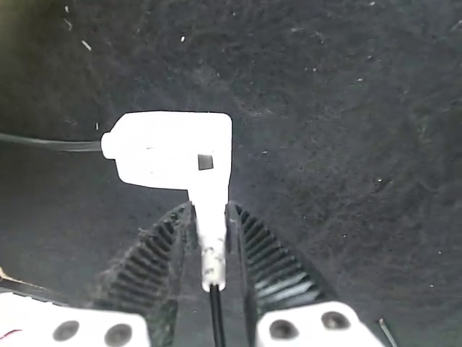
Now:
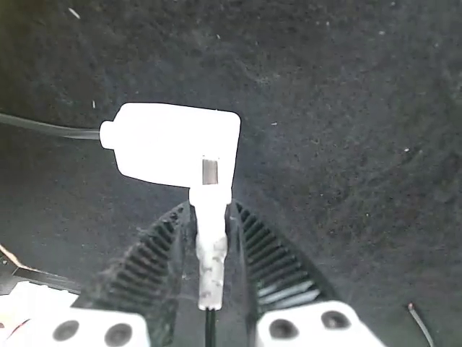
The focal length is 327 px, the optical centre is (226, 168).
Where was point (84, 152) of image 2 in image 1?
[83, 170]
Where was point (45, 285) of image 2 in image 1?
[29, 296]
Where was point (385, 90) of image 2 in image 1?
[362, 128]
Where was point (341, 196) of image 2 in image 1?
[322, 219]
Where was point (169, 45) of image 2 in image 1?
[172, 79]
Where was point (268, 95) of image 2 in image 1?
[259, 127]
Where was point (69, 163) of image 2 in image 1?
[67, 180]
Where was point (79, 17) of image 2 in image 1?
[90, 49]
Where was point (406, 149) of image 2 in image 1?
[379, 179]
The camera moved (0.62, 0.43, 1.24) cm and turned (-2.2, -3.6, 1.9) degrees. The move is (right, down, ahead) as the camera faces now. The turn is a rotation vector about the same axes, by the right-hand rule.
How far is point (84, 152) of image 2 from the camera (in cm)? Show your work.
Match in image 1: (83, 170)
Lens distortion: small
Corrected for the turn = (83, 170) rotated by (2.2, 3.6, -1.9) degrees = (107, 162)
Parallax in x = 107 - 84 = 23 px
Pixels from centre = 107 - 226 = -119 px
Depth = (focal length * move right - pixels from centre * move ahead) / parallax = (327 * 0.62 - (-119) * 1.24) / 23 = (202.74 - (-147.56)) / 23 = 350.3 / 23 = 15.2 cm
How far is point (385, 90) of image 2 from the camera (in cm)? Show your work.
Match in image 1: (362, 128)
Lens distortion: small
Corrected for the turn = (362, 128) rotated by (2.2, 3.6, -1.9) degrees = (386, 109)
Parallax in y = 109 - 90 = 19 px
Pixels from centre = 109 - 168 = -59 px
Depth = (focal length * move down - pixels from centre * move ahead) / parallax = (327 * 0.43 - (-59) * 1.24) / 19 = (140.61 - (-73.16)) / 19 = 213.77 / 19 = 11.3 cm
